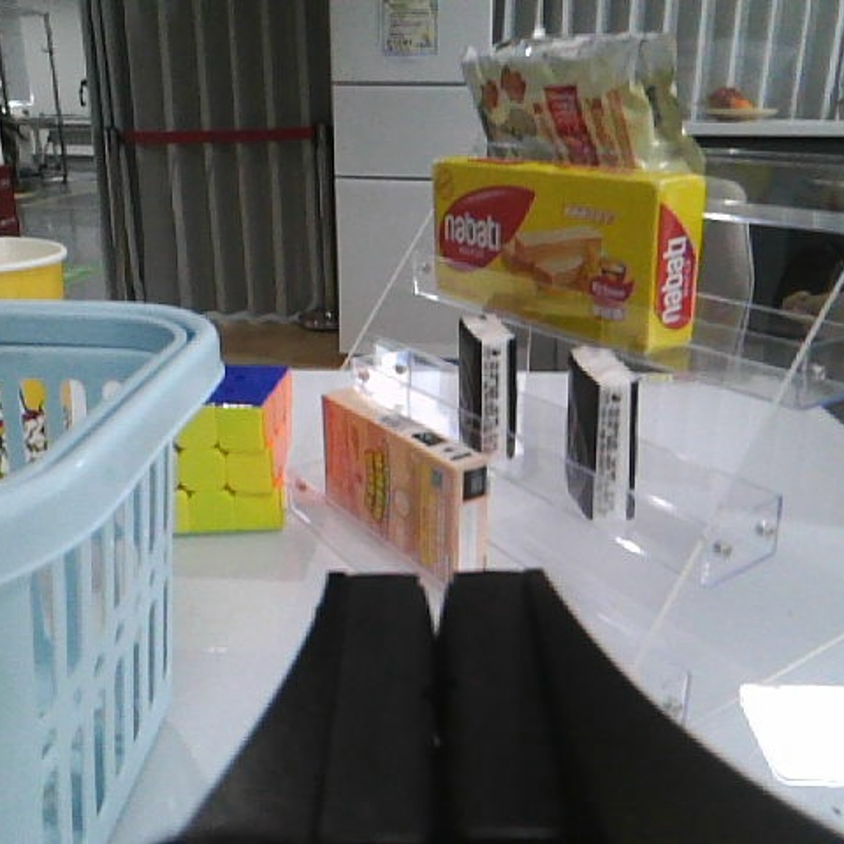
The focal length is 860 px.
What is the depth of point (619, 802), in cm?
6.9
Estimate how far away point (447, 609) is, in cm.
10.6
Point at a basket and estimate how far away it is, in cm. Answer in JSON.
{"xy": [16, 572], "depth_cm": 20.9}
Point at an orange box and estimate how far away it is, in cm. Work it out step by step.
Location: (568, 247)
Edges: (558, 329), (570, 166)
Size in the image = √((570 − 558)² + (329 − 166)²) = 163 px
Real size ≈ 9.4 cm
Distance from the camera = focal length × real size / size in the image = 860 × 9.4 / 163 = 49.6 cm
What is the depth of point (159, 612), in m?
0.370
